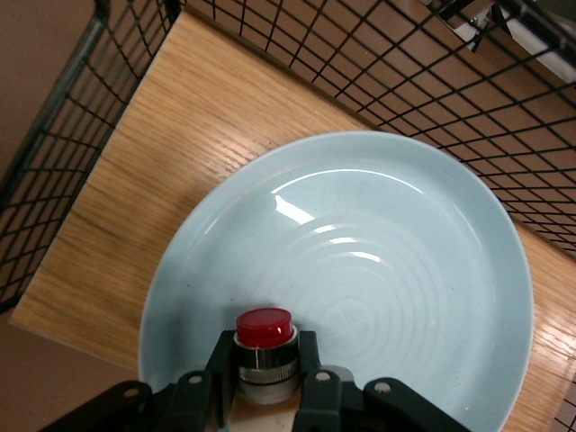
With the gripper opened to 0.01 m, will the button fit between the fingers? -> no
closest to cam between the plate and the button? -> button
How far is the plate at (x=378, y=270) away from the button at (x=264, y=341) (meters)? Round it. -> 0.07
